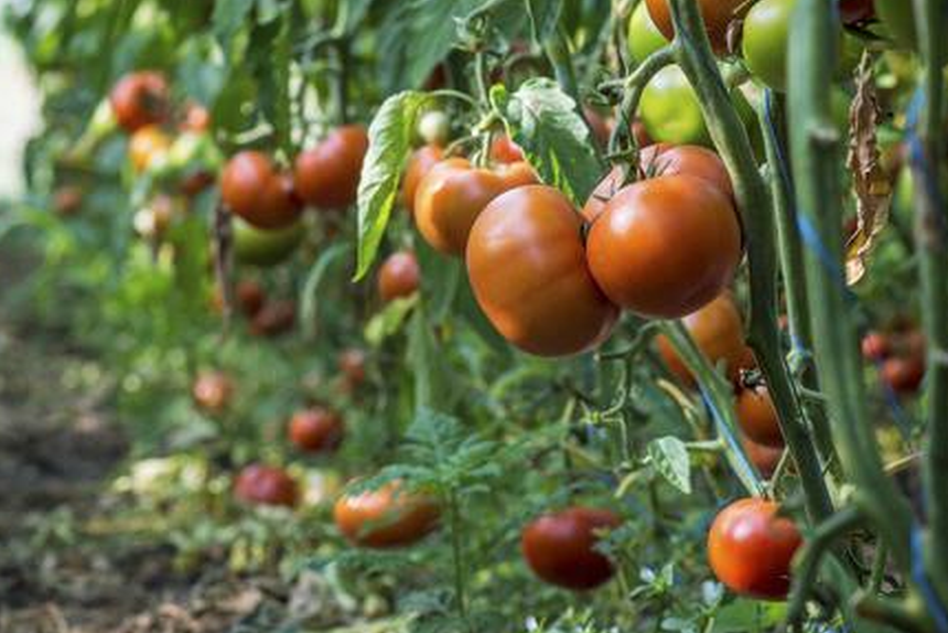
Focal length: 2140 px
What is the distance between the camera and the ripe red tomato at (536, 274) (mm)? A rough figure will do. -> About 930 mm from the camera.
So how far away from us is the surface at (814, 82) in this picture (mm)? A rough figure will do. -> The surface at (814, 82) sits about 753 mm away.
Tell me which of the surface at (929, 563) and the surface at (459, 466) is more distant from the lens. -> The surface at (459, 466) is the more distant one.
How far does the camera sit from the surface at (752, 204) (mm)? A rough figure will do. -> It's roughly 911 mm from the lens.
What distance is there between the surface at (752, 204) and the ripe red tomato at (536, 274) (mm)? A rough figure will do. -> Looks like 97 mm.
